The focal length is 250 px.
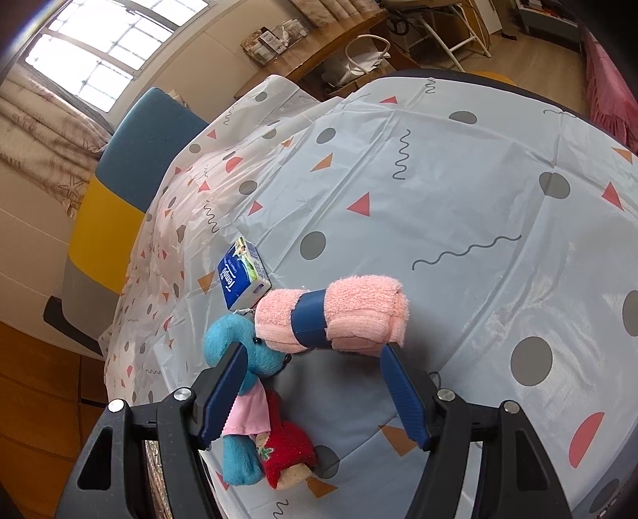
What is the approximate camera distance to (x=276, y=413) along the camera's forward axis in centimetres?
18.4

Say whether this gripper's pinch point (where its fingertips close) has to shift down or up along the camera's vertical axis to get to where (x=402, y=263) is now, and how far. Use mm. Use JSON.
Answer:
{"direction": "up", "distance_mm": 48}

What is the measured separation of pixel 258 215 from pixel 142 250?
598mm

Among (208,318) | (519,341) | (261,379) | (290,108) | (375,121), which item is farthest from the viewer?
(290,108)

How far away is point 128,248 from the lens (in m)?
0.734

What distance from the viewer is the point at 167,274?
46.5cm

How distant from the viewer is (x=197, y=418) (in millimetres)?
63

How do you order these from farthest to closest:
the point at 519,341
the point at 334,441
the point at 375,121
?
the point at 375,121 > the point at 334,441 > the point at 519,341

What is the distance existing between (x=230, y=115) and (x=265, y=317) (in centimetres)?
54.1

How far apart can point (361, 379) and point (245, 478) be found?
0.122 meters

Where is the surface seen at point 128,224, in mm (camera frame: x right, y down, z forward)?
(-673, -196, 694)

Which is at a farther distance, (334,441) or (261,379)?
(261,379)

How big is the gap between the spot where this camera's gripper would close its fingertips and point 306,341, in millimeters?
47

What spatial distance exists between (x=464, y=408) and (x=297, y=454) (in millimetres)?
138

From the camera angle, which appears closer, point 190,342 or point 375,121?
point 375,121

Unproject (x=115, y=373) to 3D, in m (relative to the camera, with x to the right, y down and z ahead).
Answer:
(-0.592, 0.281, 0.512)

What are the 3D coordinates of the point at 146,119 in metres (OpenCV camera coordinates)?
(-0.563, -0.533, 0.549)

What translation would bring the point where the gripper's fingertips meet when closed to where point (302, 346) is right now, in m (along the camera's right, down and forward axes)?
(-0.009, 0.015, 0.053)

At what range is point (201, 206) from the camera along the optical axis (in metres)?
0.354

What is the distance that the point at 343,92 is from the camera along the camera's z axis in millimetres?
595

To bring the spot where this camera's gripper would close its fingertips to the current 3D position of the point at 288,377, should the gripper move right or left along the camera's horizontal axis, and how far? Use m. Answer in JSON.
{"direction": "left", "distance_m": 0.023}

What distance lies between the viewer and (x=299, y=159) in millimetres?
314

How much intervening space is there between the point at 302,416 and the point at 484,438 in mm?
159

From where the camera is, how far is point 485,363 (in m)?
0.120

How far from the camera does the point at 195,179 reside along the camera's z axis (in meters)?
0.428

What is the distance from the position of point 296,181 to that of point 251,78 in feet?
3.181

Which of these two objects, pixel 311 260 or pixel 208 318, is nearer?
pixel 311 260
